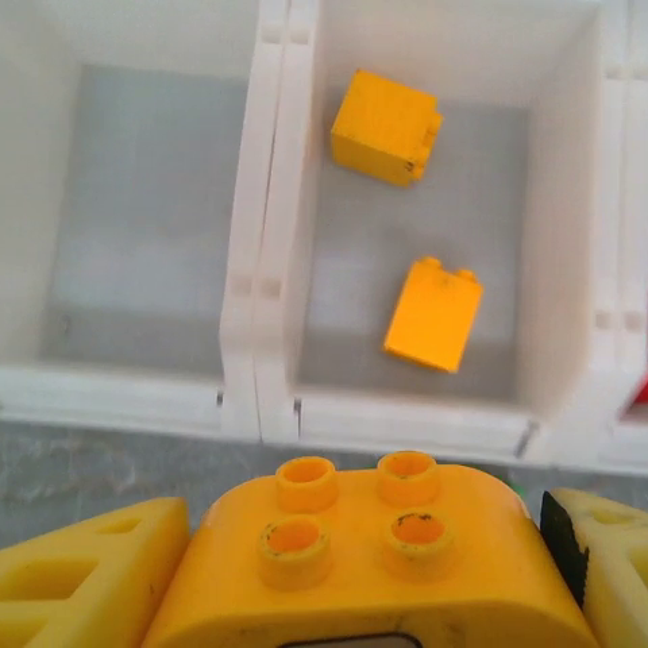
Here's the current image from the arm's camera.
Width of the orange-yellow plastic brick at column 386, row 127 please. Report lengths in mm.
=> Around 44 millimeters across.
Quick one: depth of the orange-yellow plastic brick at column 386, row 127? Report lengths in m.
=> Somewhere near 0.226 meters.
